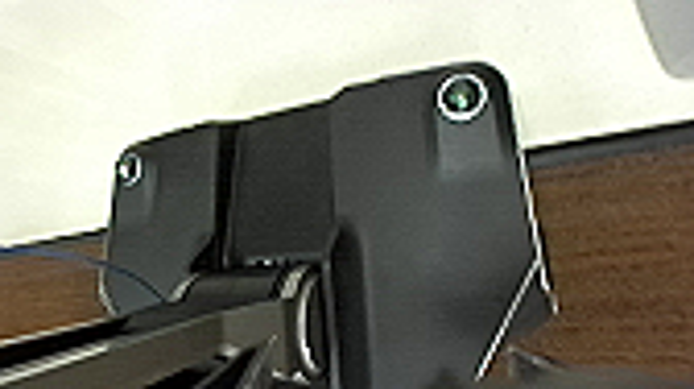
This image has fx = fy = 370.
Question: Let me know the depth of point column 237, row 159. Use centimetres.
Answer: 60.5

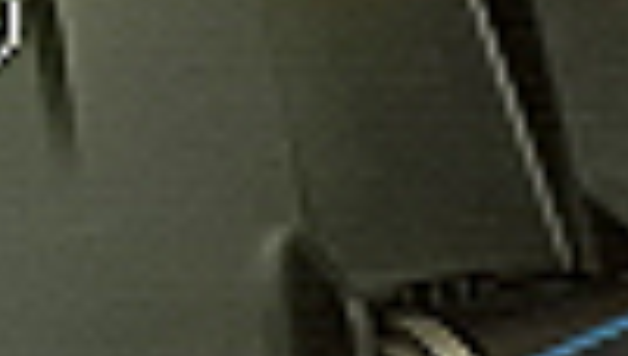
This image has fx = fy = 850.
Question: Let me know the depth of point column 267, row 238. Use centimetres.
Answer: 46.1

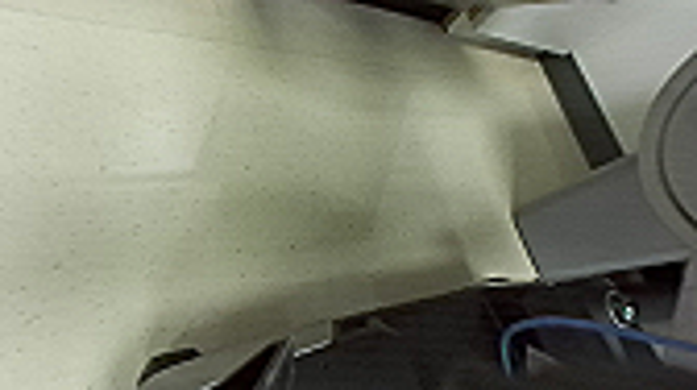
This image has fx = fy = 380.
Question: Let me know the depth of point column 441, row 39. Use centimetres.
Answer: 118.4

